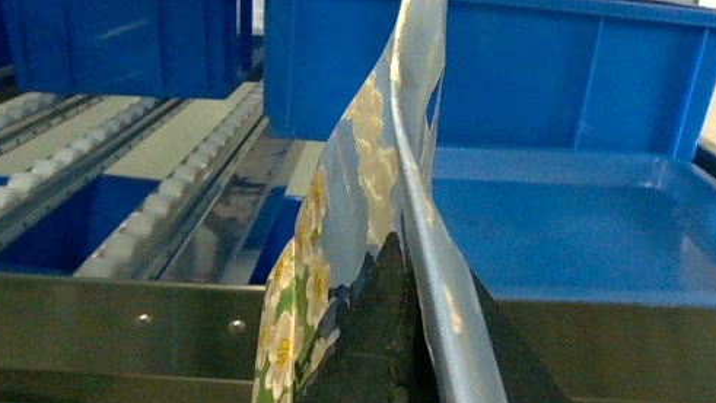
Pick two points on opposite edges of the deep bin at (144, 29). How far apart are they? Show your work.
Real size ≈ 32.3 cm
Endpoints: (8, 29), (250, 29)
Apparent size = 250 - 8 = 242 px
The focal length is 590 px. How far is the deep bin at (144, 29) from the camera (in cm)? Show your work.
Depth = focal length · real size / apparent size = 590 · 32.3 / 242 = 78.7 cm
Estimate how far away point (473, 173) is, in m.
0.544
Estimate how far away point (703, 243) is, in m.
0.462
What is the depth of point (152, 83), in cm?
79.3
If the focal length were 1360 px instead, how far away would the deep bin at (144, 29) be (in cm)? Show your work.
Depth = focal length · real size / apparent size = 1360 · 32.3 / 242 = 181.5 cm
